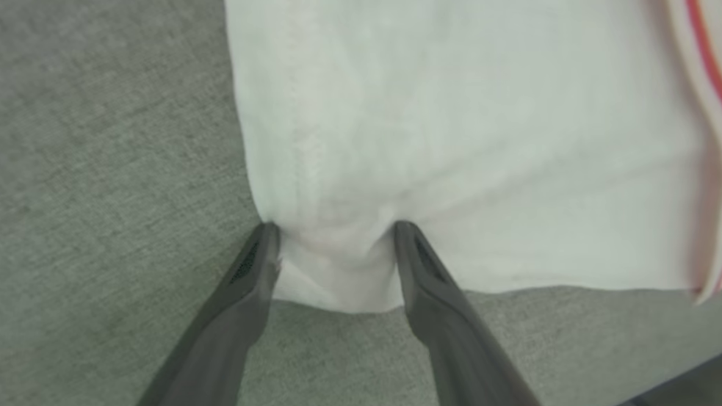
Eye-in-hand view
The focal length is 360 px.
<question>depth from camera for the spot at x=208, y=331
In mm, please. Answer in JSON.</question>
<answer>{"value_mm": 66}</answer>
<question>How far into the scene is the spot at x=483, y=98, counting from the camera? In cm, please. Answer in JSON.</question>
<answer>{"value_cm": 9.1}</answer>
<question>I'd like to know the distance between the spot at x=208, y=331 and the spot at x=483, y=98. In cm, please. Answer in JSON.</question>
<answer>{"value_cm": 8.2}</answer>
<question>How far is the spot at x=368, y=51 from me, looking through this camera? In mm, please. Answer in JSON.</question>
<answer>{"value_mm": 79}</answer>
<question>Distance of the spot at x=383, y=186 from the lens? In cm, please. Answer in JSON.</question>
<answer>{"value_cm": 9.2}</answer>
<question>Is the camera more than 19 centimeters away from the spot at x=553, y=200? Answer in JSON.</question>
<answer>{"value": false}</answer>
